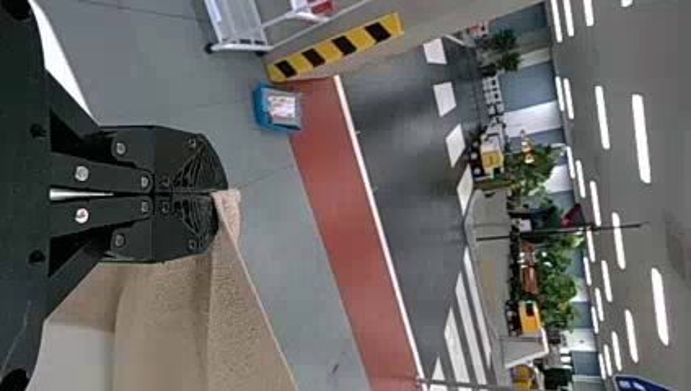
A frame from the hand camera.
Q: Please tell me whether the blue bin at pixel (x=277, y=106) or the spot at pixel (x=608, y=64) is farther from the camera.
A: The spot at pixel (x=608, y=64)
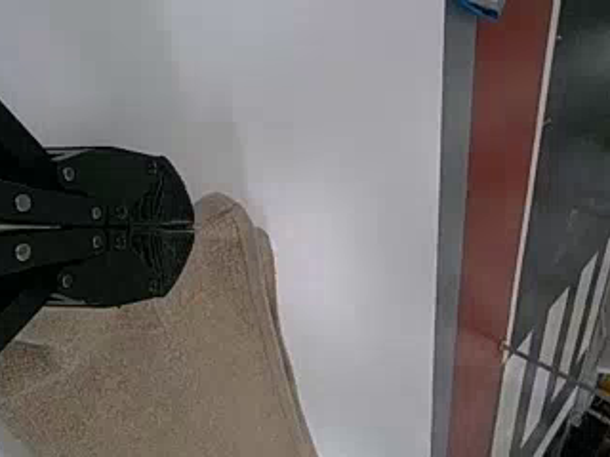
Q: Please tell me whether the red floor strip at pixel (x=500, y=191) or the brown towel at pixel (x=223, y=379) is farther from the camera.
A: The red floor strip
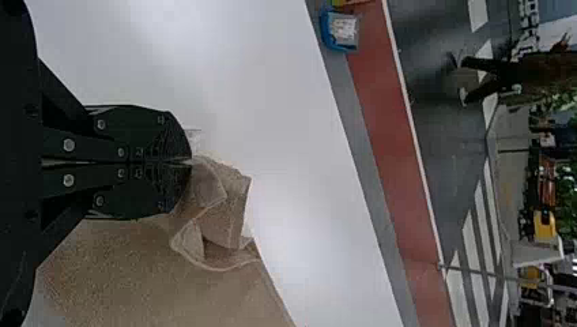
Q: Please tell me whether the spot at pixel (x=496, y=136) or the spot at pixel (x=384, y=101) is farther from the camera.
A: The spot at pixel (x=496, y=136)
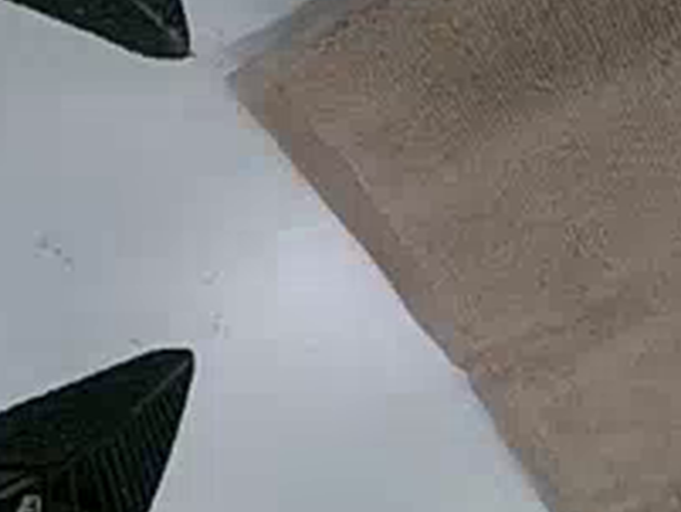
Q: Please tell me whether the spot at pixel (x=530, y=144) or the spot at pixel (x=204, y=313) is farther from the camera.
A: The spot at pixel (x=204, y=313)
